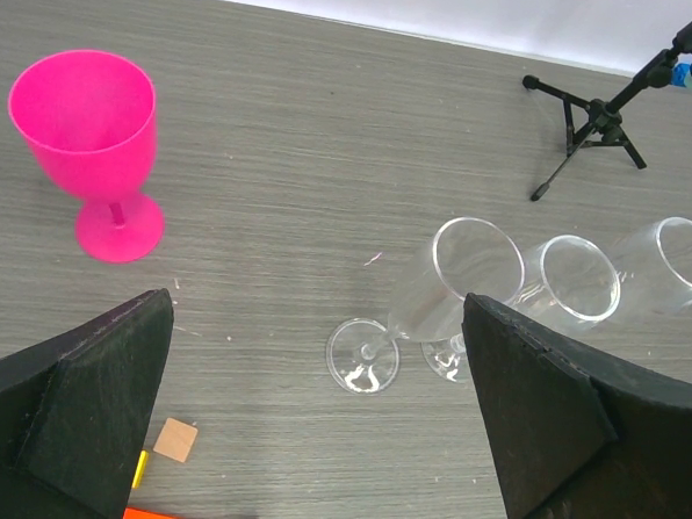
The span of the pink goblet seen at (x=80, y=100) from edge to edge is 75 mm.
